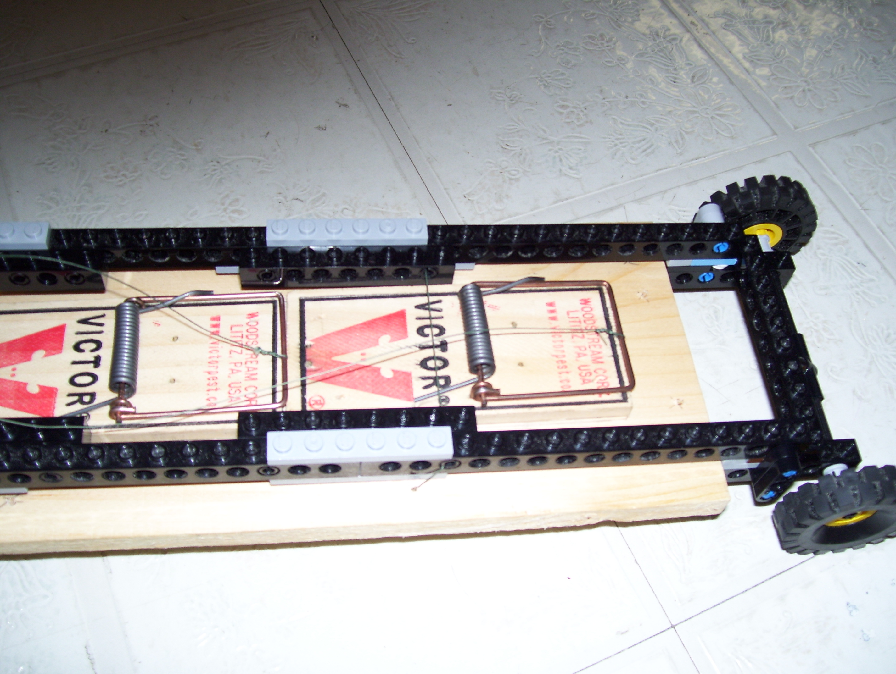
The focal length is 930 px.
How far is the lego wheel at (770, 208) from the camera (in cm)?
33.1
